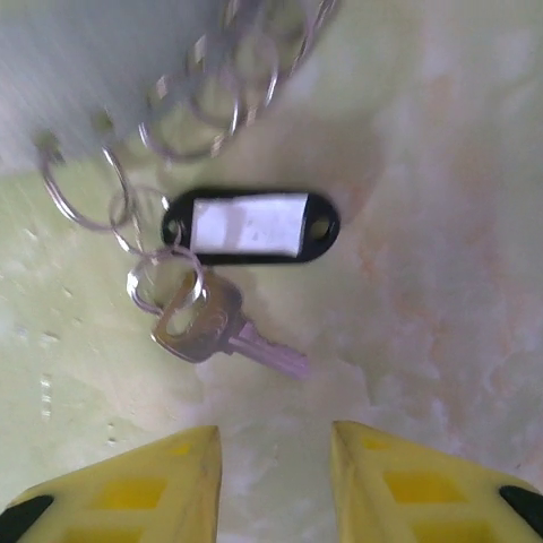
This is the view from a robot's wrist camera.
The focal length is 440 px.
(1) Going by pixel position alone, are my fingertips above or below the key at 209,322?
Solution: below
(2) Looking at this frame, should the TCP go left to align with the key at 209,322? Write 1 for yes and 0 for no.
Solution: 1
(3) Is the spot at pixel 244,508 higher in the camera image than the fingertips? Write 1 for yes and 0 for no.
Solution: 0
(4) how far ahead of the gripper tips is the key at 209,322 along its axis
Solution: 3.7cm
